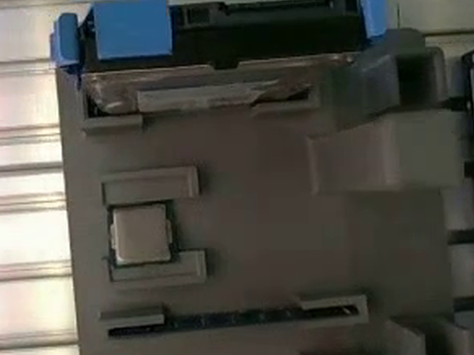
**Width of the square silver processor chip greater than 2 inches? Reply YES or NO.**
NO

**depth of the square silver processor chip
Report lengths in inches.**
14.1

